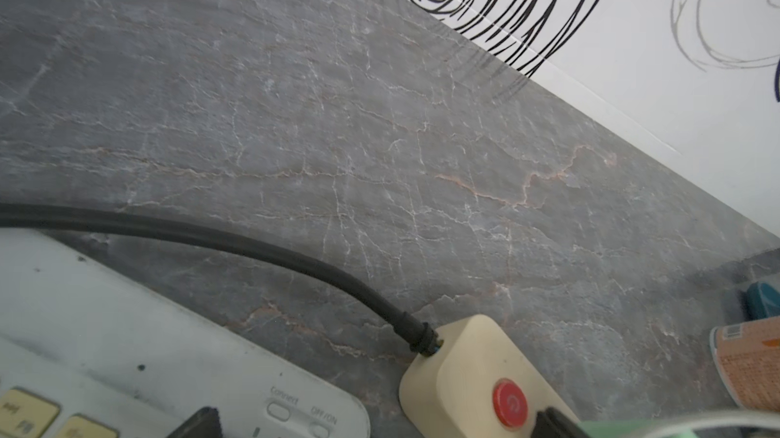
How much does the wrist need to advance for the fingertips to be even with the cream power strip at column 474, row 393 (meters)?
0.022 m
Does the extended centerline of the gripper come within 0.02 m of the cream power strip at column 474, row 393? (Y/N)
N
